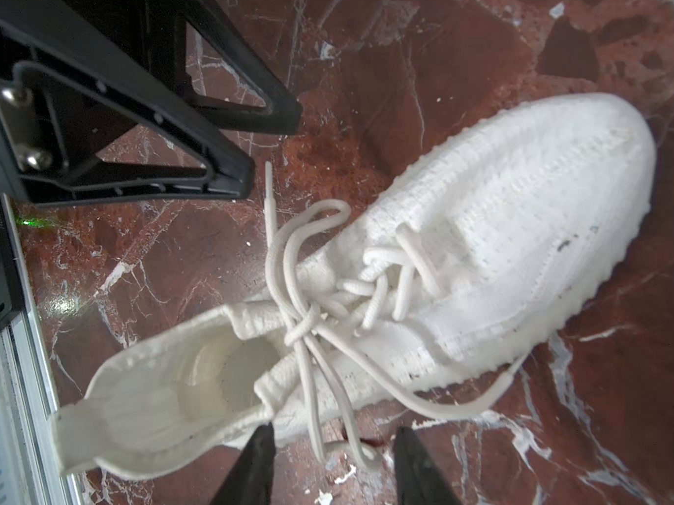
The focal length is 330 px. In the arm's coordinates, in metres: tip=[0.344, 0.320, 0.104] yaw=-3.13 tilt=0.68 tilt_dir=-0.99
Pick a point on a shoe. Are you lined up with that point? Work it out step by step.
Shoe: at (494, 237)
Going straight down, the gripper lands at: (381, 380)
Error right in the picture ≈ 0.050 m
Error up in the picture ≈ 0.058 m
Picture right, in the arm's axes = (cos(yaw), sin(yaw)) = (cos(-3.13), sin(-3.13)) = (-1.000, -0.012)
Picture up, in the arm's axes = (-sin(yaw), cos(yaw)) = (0.012, -1.000)
Move = error right × picture right + error up × picture up = 0.050 × (-1.000, -0.012) + 0.058 × (0.012, -1.000) = (-0.049, -0.059) m
Target = tip + move = (0.344, 0.320) + (-0.049, -0.059) = (0.295, 0.261) m
Distance to move = √((-0.049)² + (-0.059)²) = 0.077 m
Lined up (within 0.02 m)? 0.077 ≥ 0.02, so no
